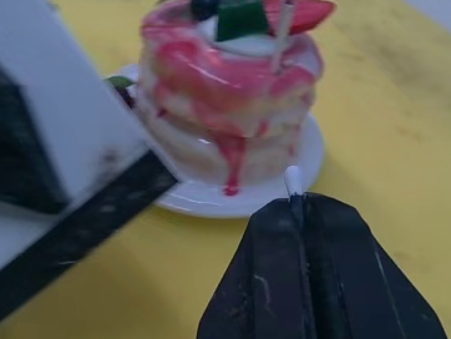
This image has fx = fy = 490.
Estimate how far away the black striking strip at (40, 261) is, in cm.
12.0
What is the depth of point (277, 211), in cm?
8.5
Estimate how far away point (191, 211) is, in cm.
21.6
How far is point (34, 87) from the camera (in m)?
0.12
